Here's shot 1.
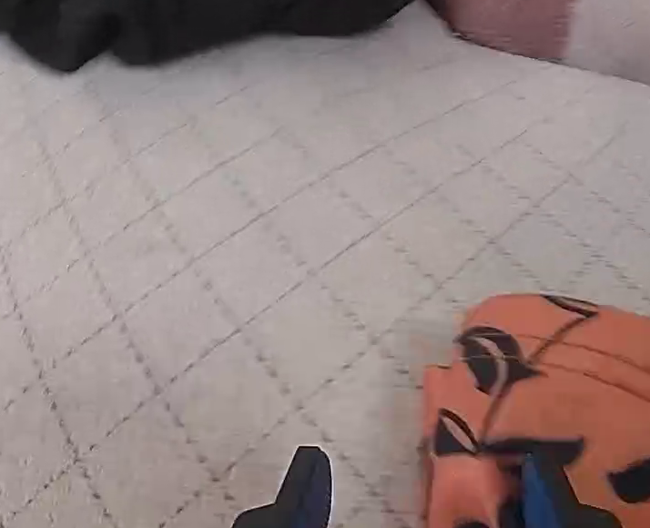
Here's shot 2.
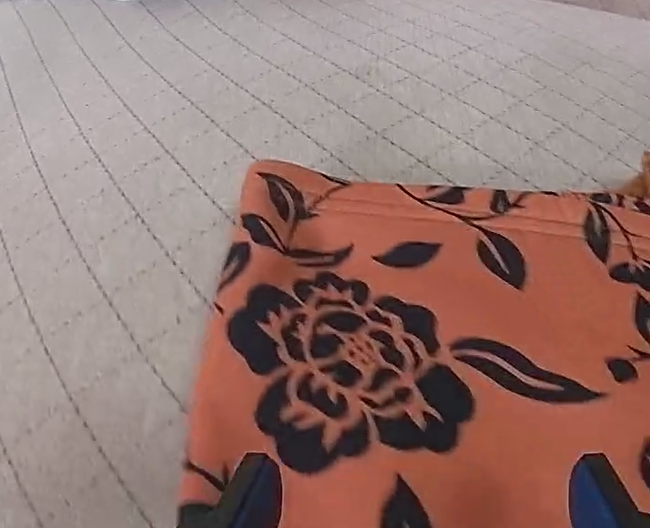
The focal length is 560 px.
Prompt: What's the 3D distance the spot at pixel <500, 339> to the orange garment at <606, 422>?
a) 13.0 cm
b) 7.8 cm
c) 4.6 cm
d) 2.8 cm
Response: c

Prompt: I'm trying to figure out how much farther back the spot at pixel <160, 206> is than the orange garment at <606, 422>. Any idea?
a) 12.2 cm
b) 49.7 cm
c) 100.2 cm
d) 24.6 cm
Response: a

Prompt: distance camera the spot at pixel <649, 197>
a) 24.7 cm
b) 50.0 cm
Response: a

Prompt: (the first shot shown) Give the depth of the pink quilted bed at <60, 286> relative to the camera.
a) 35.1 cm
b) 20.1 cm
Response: b

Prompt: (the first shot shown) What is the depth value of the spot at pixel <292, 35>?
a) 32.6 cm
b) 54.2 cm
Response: a

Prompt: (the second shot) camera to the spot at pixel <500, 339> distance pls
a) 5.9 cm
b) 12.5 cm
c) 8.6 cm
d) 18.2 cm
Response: d

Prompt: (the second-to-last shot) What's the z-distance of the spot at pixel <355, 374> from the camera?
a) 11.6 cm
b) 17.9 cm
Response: b

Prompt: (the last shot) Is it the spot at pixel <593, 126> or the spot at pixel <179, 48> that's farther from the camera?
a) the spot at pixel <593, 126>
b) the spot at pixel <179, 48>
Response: b

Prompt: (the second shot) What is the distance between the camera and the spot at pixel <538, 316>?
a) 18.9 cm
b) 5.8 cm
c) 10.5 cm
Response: a

